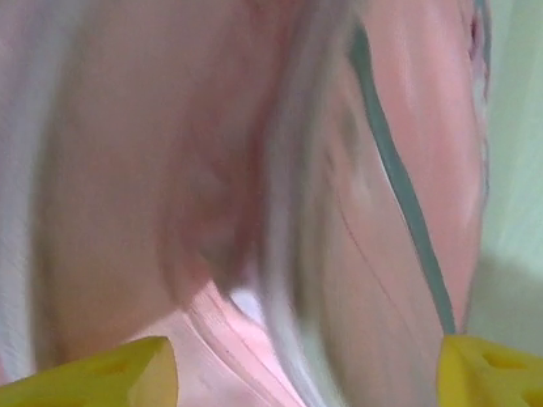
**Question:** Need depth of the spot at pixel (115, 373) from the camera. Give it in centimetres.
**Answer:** Roughly 8.0 centimetres from the viewpoint.

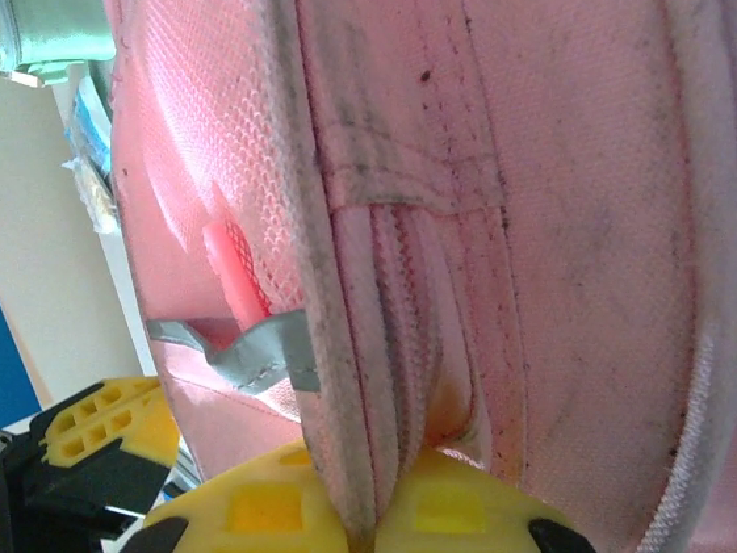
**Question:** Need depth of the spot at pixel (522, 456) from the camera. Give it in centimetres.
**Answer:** Roughly 10.7 centimetres from the viewpoint.

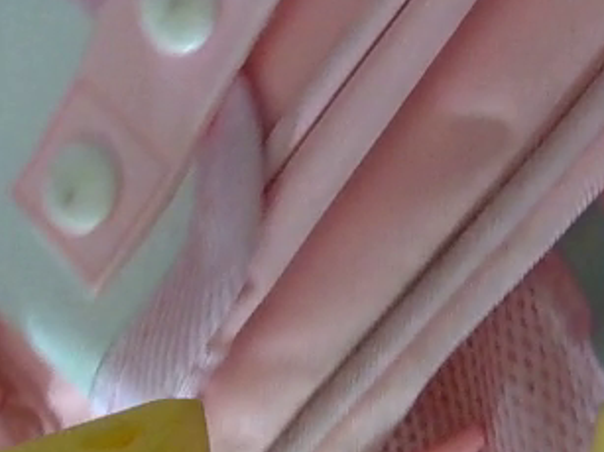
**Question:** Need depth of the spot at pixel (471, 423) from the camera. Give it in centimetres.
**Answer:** Roughly 12.9 centimetres from the viewpoint.

